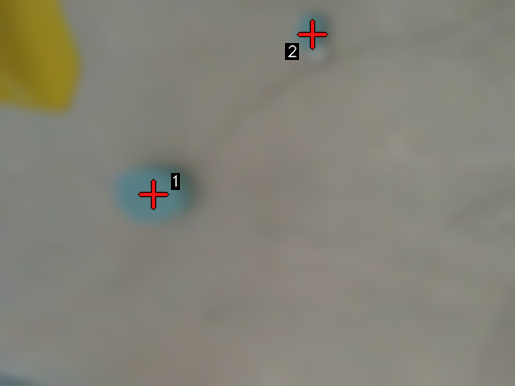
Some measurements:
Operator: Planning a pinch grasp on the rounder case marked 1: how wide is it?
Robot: 44 millimetres
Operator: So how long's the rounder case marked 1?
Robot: 64 millimetres
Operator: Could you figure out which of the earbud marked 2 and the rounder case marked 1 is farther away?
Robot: the rounder case
